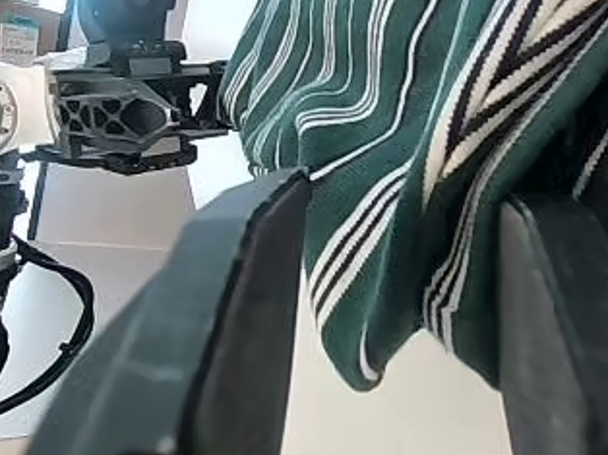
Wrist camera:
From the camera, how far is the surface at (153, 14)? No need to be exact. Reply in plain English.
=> The estimated depth of the surface at (153, 14) from the camera is 30 centimetres.
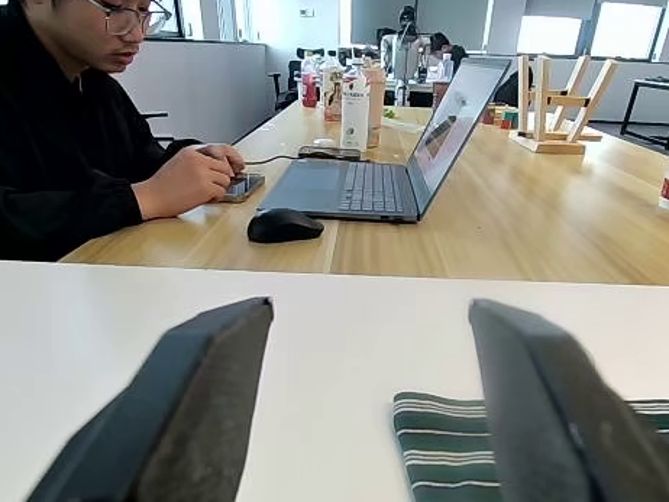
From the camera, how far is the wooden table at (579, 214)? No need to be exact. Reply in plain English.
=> The estimated depth of the wooden table at (579, 214) from the camera is 65 centimetres.
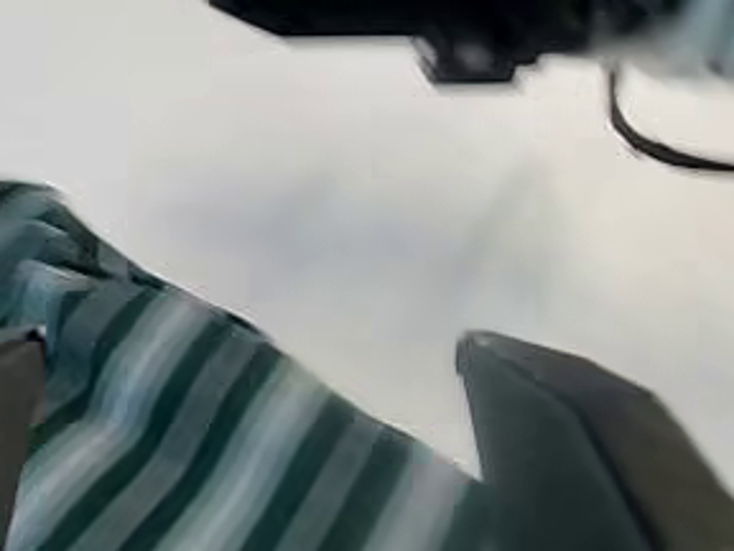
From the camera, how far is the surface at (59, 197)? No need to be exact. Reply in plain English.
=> The estimated depth of the surface at (59, 197) from the camera is 26 centimetres.
